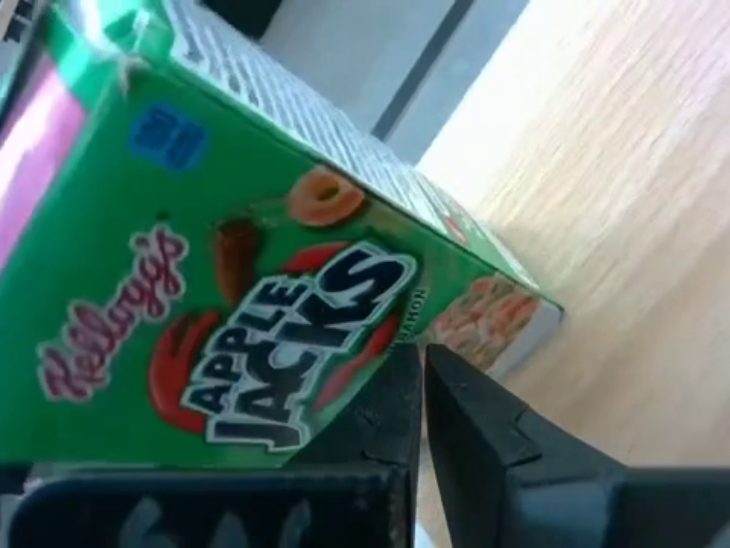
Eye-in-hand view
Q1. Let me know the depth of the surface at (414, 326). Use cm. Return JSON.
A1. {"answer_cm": 10.9}

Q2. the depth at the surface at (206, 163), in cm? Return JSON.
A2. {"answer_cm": 7.1}

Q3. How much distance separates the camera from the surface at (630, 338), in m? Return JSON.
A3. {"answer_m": 0.127}

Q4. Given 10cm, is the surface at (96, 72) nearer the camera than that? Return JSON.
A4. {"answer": true}

